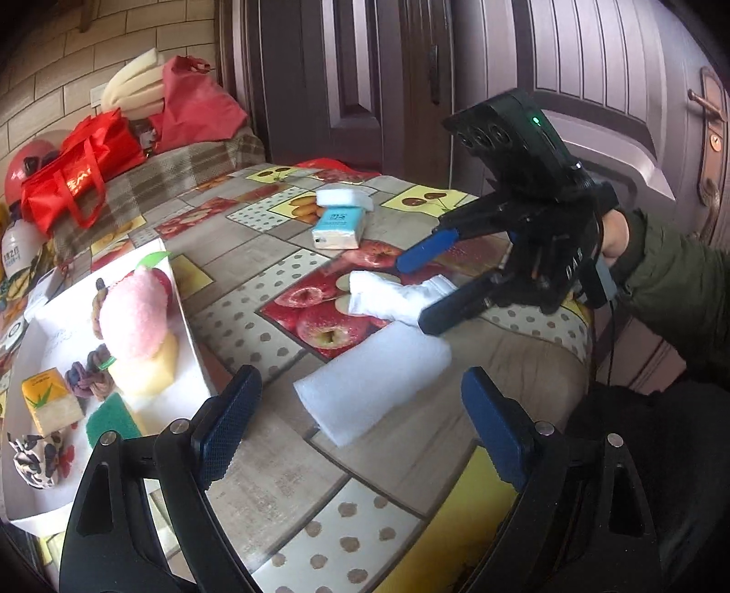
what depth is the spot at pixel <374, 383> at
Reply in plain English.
It's about 15.6 centimeters away.
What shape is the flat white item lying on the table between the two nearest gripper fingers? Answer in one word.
Rectangle
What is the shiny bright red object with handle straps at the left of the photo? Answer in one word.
Bag
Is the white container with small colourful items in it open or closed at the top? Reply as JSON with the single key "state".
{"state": "open"}
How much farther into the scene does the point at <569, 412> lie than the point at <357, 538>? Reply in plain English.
Roughly 4.1 centimeters farther from the camera.
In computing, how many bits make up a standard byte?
Eight bits
